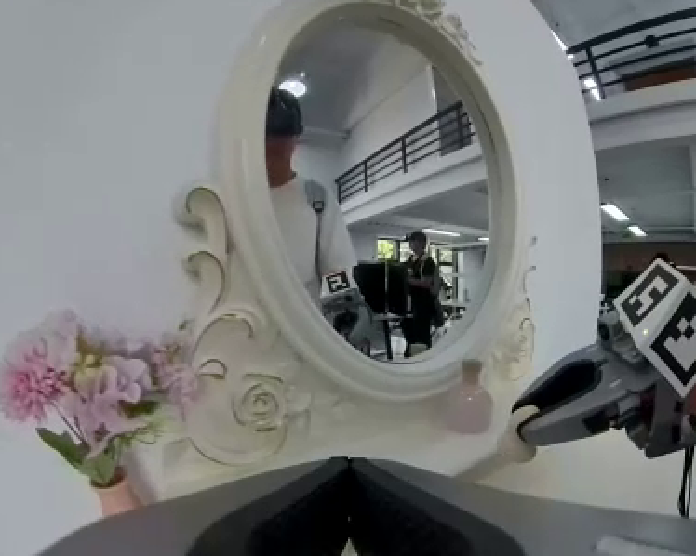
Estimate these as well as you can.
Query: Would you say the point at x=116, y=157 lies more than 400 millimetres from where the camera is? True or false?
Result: False.
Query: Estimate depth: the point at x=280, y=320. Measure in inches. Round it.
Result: 11 inches.
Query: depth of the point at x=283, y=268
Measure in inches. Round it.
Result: 11 inches.
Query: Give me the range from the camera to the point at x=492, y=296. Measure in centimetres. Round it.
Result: 49 centimetres.
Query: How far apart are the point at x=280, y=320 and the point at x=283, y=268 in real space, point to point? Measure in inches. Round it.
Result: 2 inches.
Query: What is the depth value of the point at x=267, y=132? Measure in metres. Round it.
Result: 0.29 metres.
